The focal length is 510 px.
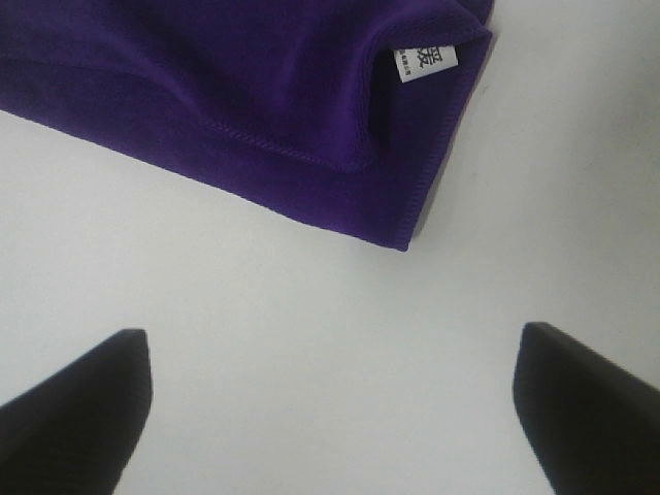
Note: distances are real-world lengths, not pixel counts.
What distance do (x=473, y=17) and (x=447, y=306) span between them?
12.9 centimetres

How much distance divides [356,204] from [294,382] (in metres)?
0.104

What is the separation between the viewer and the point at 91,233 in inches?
10.53

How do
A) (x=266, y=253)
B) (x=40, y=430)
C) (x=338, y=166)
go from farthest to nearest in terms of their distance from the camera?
(x=266, y=253)
(x=338, y=166)
(x=40, y=430)

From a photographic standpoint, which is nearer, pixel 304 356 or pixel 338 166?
pixel 338 166

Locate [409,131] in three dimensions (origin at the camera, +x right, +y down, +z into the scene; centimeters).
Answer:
(3.4, -4.1, 21.7)

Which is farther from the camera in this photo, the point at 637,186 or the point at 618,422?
the point at 637,186

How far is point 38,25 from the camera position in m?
0.241

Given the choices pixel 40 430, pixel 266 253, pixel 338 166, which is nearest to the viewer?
pixel 40 430

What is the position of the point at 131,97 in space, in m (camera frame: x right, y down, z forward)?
(-0.090, -0.060, 0.236)

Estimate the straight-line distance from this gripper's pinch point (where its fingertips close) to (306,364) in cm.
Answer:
15.0

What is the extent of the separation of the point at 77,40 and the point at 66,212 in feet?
0.281

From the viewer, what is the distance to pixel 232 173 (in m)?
0.233

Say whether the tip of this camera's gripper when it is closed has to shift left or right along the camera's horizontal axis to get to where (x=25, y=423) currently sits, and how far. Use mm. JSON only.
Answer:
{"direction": "left", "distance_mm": 46}

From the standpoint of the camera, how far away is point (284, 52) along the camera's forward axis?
0.218 metres

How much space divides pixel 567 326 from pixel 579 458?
162mm

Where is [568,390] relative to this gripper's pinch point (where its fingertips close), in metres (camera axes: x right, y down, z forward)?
(0.045, -0.001, -0.023)

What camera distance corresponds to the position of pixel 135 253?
266 mm

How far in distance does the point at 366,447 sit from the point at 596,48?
0.710ft

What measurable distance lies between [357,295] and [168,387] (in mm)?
116

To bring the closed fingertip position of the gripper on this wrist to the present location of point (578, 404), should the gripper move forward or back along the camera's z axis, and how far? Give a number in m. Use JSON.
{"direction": "back", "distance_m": 0.026}

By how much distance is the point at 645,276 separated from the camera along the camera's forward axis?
23.4 cm

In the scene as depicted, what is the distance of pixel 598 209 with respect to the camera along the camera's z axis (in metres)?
0.232

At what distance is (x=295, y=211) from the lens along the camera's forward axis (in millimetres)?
232

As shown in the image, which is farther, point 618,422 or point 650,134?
point 650,134

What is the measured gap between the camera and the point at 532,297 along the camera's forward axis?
0.243 m

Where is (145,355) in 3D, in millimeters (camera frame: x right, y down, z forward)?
(-42, 29, 119)
